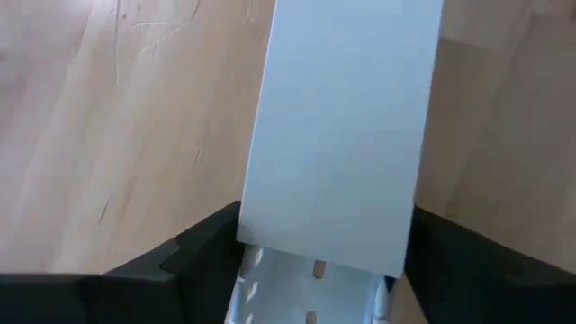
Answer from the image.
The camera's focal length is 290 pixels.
Q: Quick one: depth of the plain white cover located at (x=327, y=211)? Report lengths in m. No need to be exact. Tell me briefly.
A: Estimated at 0.08 metres.
